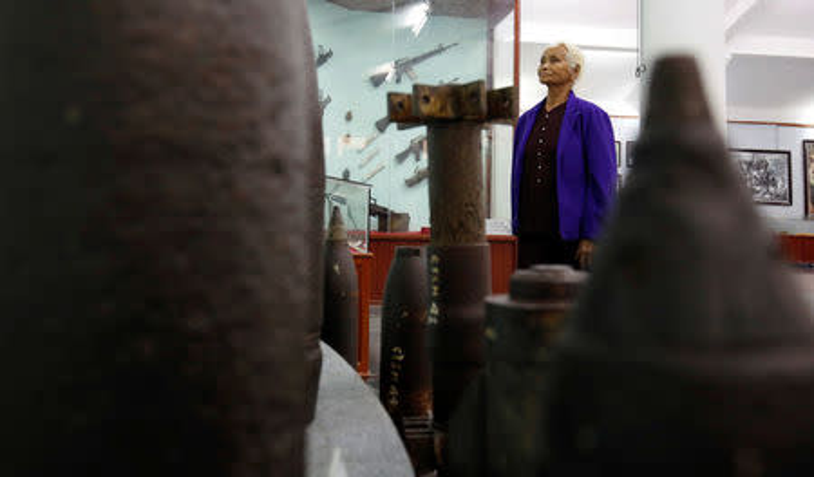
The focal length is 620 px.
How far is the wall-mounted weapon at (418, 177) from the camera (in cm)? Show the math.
Edges: (404, 185), (428, 170)
Actual size: about 34.6 cm
Size in pixels = sqrt((428 - 404)^2 + (185 - 170)^2) = 28 px
Distance from the camera = focal length * actual size / size in pixels = 620 * 34.6 / 28 = 766.1 cm
